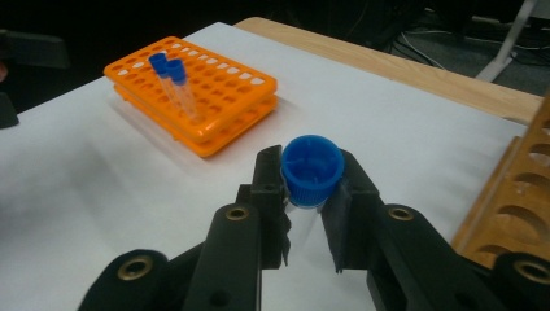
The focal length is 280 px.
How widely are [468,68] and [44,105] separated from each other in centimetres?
172.8

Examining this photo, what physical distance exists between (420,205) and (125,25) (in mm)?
1075

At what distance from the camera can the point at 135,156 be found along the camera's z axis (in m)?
0.339

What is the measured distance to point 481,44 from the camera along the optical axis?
61.39 inches

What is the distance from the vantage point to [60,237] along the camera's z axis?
0.272m

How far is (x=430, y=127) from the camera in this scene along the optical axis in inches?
12.45

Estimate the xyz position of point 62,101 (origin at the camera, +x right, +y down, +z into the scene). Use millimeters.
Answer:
(-335, -86, 443)

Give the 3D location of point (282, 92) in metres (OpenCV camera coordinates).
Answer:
(0.012, -0.089, 0.394)

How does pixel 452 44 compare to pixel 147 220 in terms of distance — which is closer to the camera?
pixel 147 220

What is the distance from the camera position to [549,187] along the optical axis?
158mm

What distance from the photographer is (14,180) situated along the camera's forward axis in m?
0.333

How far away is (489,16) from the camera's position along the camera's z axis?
1682mm

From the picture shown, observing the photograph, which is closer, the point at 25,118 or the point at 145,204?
the point at 145,204

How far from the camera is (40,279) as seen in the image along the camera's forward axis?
0.806ft

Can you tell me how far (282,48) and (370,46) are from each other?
131.0 cm

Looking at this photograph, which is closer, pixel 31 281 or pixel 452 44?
pixel 31 281

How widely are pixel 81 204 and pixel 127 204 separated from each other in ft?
0.177
